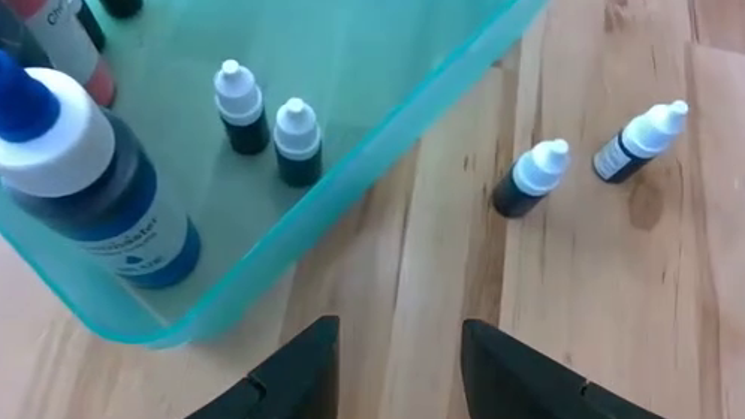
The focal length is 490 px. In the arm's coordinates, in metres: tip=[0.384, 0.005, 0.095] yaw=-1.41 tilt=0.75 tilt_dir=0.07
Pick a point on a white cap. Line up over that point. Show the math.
White cap: at (296, 135)
Where the gripper would land: (373, 395)
Offset right in the picture ≈ -0.033 m
Offset up in the picture ≈ 0.090 m
Picture right, in the arm's axes = (cos(yaw), sin(yaw)) = (cos(-1.41), sin(-1.41)) = (0.160, -0.987)
Picture up, in the arm's axes = (-sin(yaw), cos(yaw)) = (0.987, 0.160)
Move = offset right * picture right + offset up * picture up = -0.033 * (0.160, -0.987) + 0.090 * (0.987, 0.160) = (0.084, 0.047) m
Goal = tip + move = (0.384, 0.005) + (0.084, 0.047) = (0.468, 0.052) m
Length of the move = sqrt(0.084^2 + 0.047^2) = 0.096 m
Lined up before moving (within 0.02 m)? 0.096 >= 0.02, so no
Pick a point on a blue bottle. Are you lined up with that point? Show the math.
Blue bottle: at (65, 154)
Where the gripper would land: (373, 395)
Offset right in the picture ≈ -0.083 m
Offset up in the picture ≈ 0.044 m
Picture right, in the arm's axes = (cos(yaw), sin(yaw)) = (cos(-1.41), sin(-1.41)) = (0.160, -0.987)
Picture up, in the arm's axes = (-sin(yaw), cos(yaw)) = (0.987, 0.160)
Move = offset right * picture right + offset up * picture up = -0.083 * (0.160, -0.987) + 0.044 * (0.987, 0.160) = (0.030, 0.089) m
Goal = tip + move = (0.384, 0.005) + (0.030, 0.089) = (0.414, 0.094) m
Length of the move = sqrt(0.030^2 + 0.089^2) = 0.094 m
Lined up (within 0.02 m)? 0.094 >= 0.02, so no
